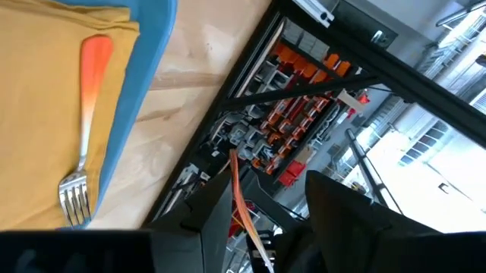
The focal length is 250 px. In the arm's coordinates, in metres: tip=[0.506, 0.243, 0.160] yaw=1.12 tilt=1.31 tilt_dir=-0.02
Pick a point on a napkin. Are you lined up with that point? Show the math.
Napkin: pixel (46, 27)
Where the gripper would land if lowered vertically: (15, 13)
Gap right in the picture ≈ 0.002 m
Gap up in the picture ≈ -0.017 m
Picture right, in the arm's axes = (cos(yaw), sin(yaw)) = (cos(1.12), sin(1.12)) = (0.436, 0.900)
Picture up, in the arm's axes = (-sin(yaw), cos(yaw)) = (-0.900, 0.436)
Move = gap right * picture right + gap up * picture up = 0.002 * (0.436, 0.900) + (-0.017) * (-0.900, 0.436) = (0.016, -0.006) m
Target = tip + move = (0.506, 0.243) + (0.016, -0.006) = (0.522, 0.237) m
Length of the move = sqrt(0.016^2 + (-0.006)^2) = 0.017 m
Lined up (within 0.02 m)? 0.017 < 0.02, so yes
